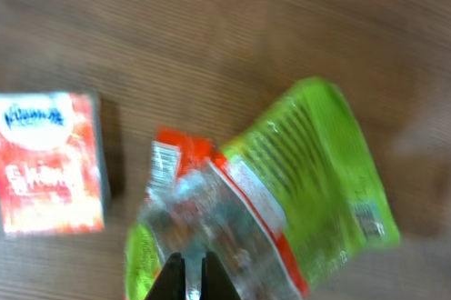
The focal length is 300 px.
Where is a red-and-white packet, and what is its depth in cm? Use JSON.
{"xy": [42, 124], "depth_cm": 14.5}
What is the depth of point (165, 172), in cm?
18.8
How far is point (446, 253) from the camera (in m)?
0.242
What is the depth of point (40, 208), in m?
0.157
